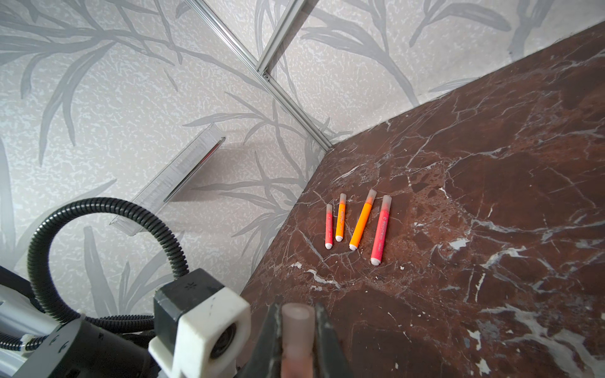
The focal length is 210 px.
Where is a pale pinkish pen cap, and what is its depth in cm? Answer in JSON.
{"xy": [297, 314], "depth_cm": 8.3}
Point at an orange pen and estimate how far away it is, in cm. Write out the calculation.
Pixel: (358, 232)
Opposite edges: (352, 250), (373, 189)
Size in pixels = √((373 - 352)² + (250 - 189)²) = 65 px
Physical size ≈ 13.4 cm
Distance = focal length × physical size / size in pixels = 210 × 13.4 / 65 = 43.3 cm
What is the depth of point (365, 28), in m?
0.526
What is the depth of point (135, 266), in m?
0.607
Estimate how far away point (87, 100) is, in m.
0.584
